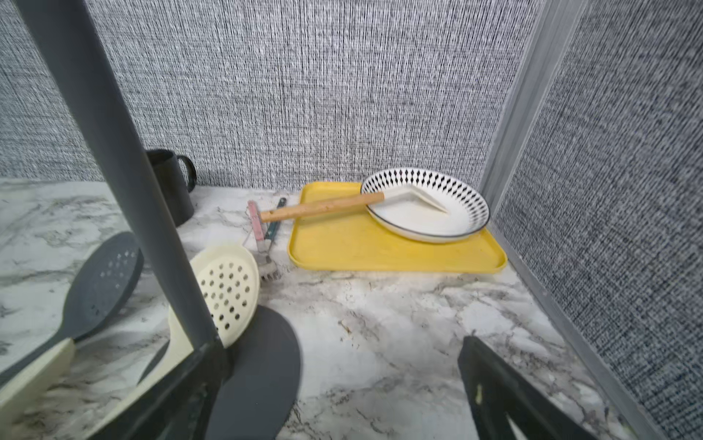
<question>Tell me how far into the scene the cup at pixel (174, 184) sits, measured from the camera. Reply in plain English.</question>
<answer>Depth: 37.6 cm.</answer>
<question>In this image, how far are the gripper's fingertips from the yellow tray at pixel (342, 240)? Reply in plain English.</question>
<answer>About 27.9 cm from the yellow tray at pixel (342, 240).</answer>
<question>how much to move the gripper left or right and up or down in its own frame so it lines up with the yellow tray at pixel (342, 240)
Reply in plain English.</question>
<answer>In the gripper's own frame, pointing the fingers straight at the yellow tray at pixel (342, 240) calls for a shift of 0.3 cm left and 11.3 cm down.</answer>
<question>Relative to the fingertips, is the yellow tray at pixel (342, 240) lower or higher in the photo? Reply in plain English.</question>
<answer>In the photo, the yellow tray at pixel (342, 240) appears higher than the fingertips.</answer>
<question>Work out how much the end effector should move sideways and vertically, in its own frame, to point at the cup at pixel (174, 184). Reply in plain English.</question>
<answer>The sideways and vertical offset from the gripper's axis to the cup at pixel (174, 184) is 26.0 cm left and 4.3 cm down.</answer>
